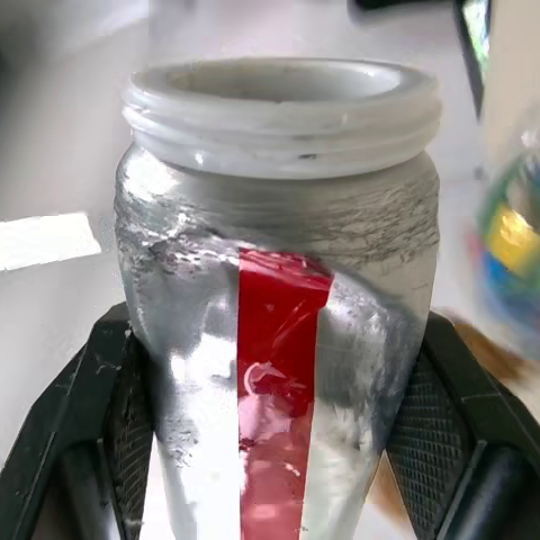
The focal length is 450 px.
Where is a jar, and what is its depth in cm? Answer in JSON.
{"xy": [280, 304], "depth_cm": 5.9}
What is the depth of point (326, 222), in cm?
5.6
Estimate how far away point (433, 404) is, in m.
0.066
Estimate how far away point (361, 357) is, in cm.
6.3
